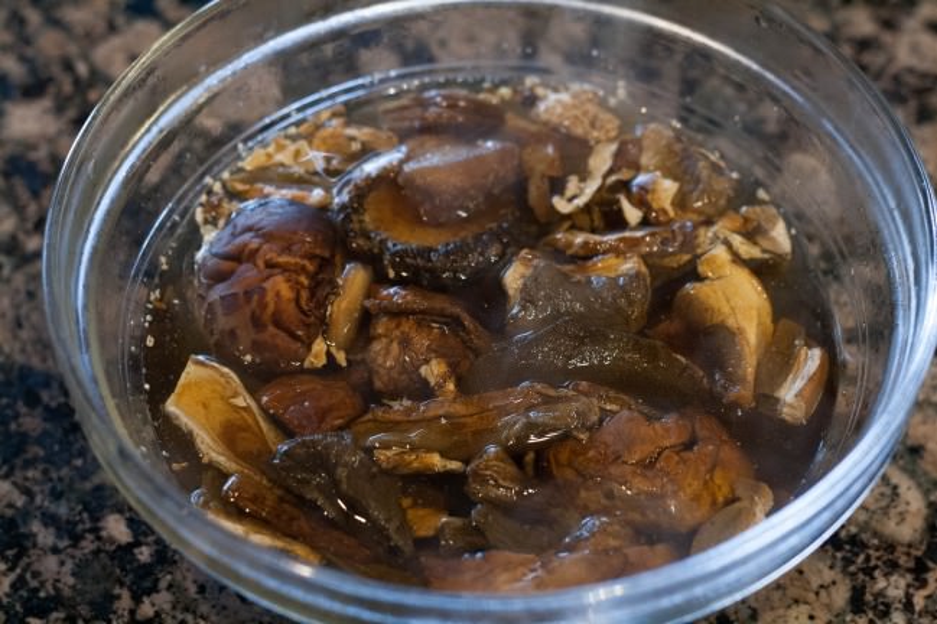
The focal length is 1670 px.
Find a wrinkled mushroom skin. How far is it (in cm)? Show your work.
Location: (592, 363)
Edges: (480, 357), (705, 377)
Size in pixels = √((705 − 480)² + (377 − 357)²) = 226 px
True size ≈ 4.6 cm
Distance = focal length × true size ÷ size in pixels = 1670 × 4.6 ÷ 226 = 34.0 cm
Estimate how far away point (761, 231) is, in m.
0.380
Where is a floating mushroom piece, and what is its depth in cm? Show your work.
Location: (478, 422)
Edges: (354, 434), (596, 410)
Size in pixels = √((596 − 354)² + (434 − 410)²) = 243 px
True size ≈ 4.9 cm
Distance = focal length × true size ÷ size in pixels = 1670 × 4.9 ÷ 243 = 33.7 cm
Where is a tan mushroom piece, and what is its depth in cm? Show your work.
Location: (724, 324)
Edges: (713, 249), (739, 406)
Size in pixels = √((739 − 713)² + (406 − 249)²) = 159 px
True size ≈ 3.4 cm
Distance = focal length × true size ÷ size in pixels = 1670 × 3.4 ÷ 159 = 35.7 cm
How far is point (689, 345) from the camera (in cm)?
35.3
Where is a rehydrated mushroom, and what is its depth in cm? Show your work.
Location: (550, 566)
Edges: (429, 578), (672, 546)
Size in pixels = √((672 − 429)² + (578 − 546)²) = 245 px
True size ≈ 4.6 cm
Distance = focal length × true size ÷ size in pixels = 1670 × 4.6 ÷ 245 = 31.4 cm
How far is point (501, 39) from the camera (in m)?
0.423
